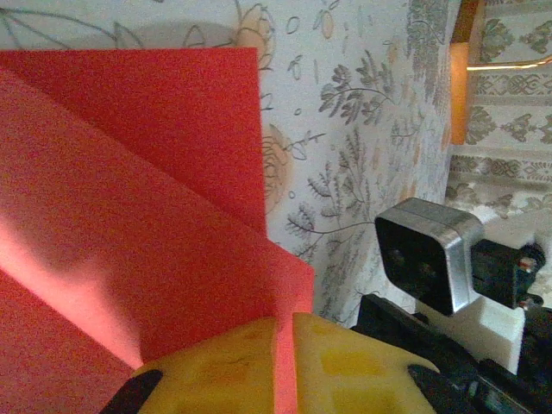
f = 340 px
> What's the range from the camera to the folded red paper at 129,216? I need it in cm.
~6.4cm
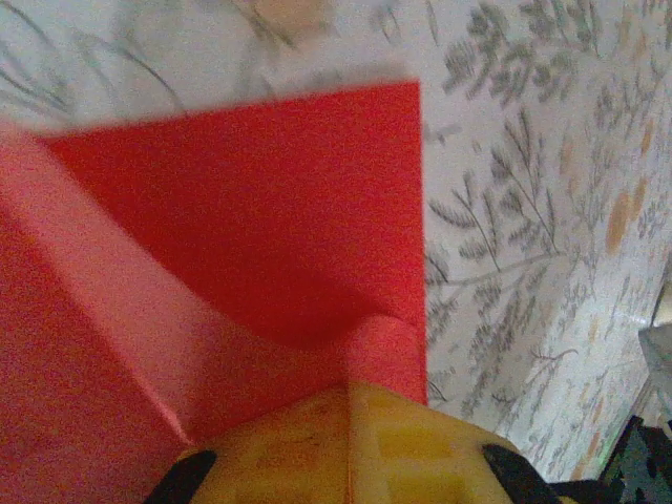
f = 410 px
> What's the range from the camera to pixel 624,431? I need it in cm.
~43.1cm
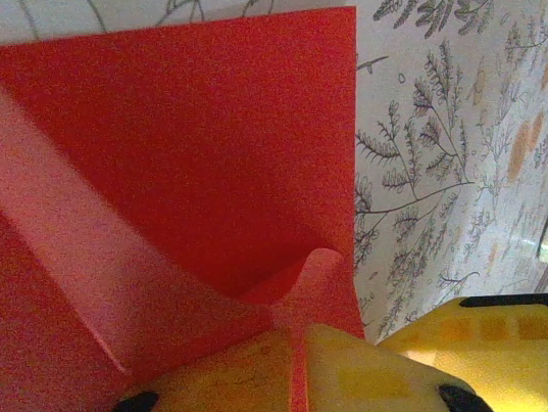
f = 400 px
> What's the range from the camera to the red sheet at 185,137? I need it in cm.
~6.2cm
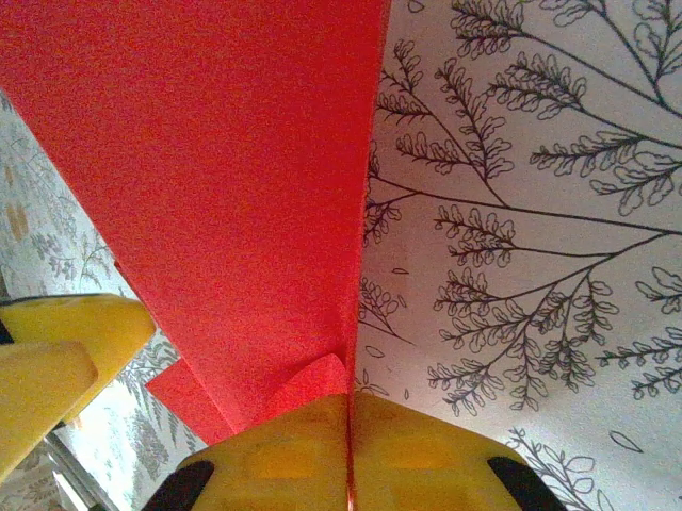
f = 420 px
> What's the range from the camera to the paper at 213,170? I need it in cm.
~11.1cm
